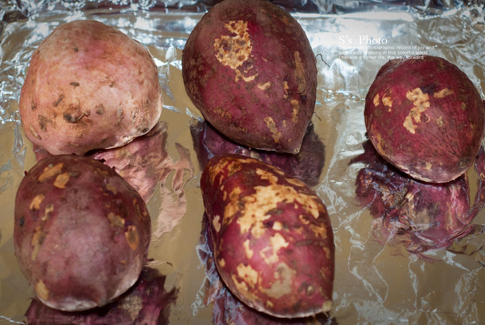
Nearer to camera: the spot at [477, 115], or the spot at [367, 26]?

the spot at [477, 115]

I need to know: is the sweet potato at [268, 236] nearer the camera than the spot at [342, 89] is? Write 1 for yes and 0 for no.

1

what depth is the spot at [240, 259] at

~43.7 centimeters

